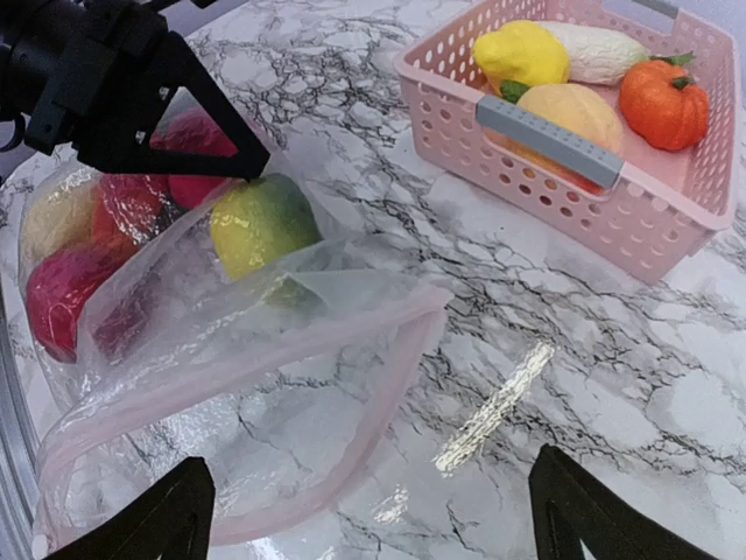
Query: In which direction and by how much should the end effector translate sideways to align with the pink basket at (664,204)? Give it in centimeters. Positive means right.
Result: 14.3
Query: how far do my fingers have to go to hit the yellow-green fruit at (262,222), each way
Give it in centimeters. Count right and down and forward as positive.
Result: (-5.1, -2.7, 12.0)
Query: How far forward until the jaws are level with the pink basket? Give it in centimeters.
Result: 9.2
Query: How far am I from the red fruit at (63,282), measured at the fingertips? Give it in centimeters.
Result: 21.3
